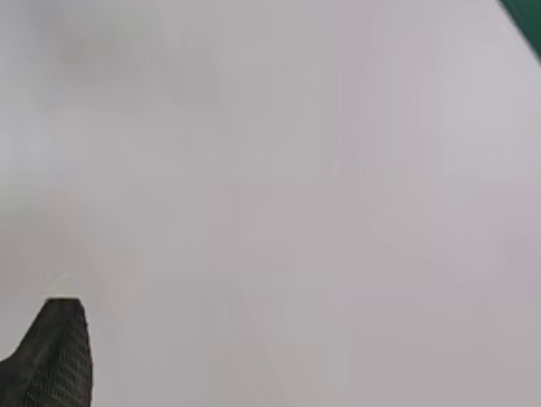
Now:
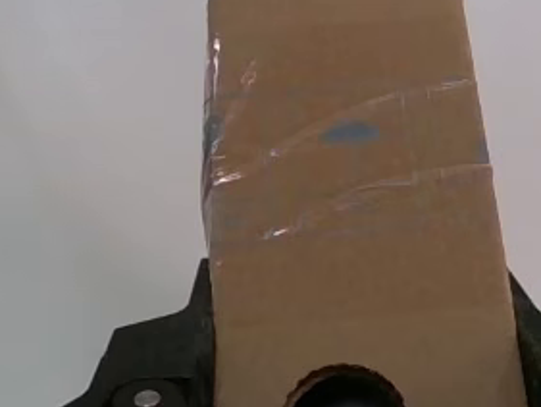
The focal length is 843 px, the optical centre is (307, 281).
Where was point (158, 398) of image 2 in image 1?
on the gripper
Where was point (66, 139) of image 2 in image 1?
out of view
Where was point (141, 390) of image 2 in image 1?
on the gripper
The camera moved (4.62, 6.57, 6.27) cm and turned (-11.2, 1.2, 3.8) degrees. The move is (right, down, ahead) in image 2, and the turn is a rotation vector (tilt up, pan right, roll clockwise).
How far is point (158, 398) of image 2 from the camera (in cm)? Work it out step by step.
Same point in image 1: it moves with the camera, so can't triangulate
Estimated depth ~ 11.7 cm
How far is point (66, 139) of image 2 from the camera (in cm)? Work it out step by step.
Same point in image 1: out of view, so can't triangulate
Estimated depth ~ 43.0 cm
